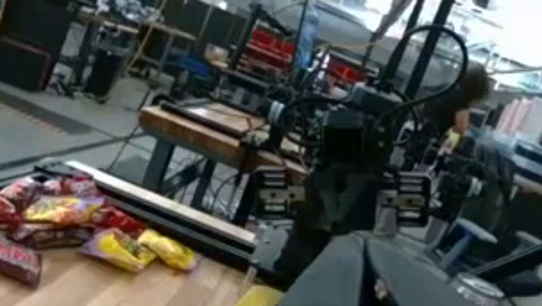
Guess how far the spot at pixel (385, 299) is from the lens. (in inches) No need to be exact. Leave out the unit.

3

How far is the spot at pixel (247, 253) located from the spot at pixel (29, 287) (inches)? No need to be exact. Leave out the unit.

13

How far into the scene is the spot at pixel (256, 256), counting from the camera (inches)? No need to be exact. Leave out the unit.

31

